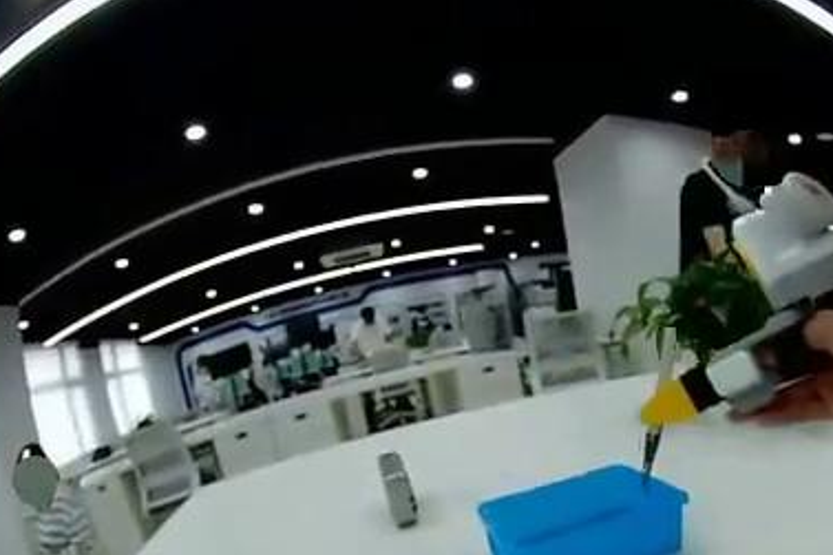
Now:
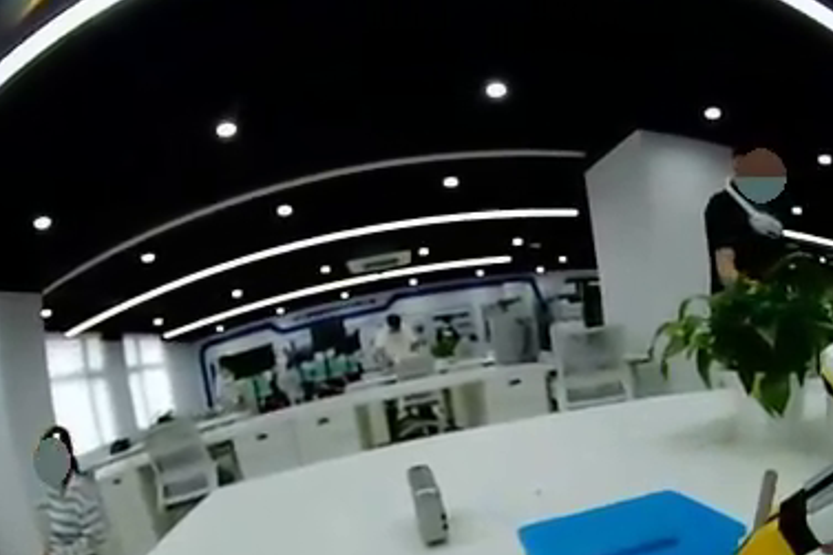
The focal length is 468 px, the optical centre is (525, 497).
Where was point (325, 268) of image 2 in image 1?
[299, 264]
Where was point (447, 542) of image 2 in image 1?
[417, 524]
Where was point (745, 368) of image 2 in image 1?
[702, 346]
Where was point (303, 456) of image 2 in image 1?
[282, 452]
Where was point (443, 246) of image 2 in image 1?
[415, 237]
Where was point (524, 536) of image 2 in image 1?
[484, 512]
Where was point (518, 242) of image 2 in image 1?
[489, 229]
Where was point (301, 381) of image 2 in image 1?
[278, 378]
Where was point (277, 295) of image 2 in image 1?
[251, 293]
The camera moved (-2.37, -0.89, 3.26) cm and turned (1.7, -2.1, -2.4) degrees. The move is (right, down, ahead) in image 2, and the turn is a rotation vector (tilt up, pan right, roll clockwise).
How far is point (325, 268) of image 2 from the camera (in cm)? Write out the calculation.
Same point in image 1: (299, 264)
Lens distortion: too large to triangulate
Depth ≈ 477.1 cm
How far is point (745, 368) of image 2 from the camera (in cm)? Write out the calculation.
Same point in image 1: (702, 346)
Lens distortion: too large to triangulate
Depth ≈ 70.0 cm
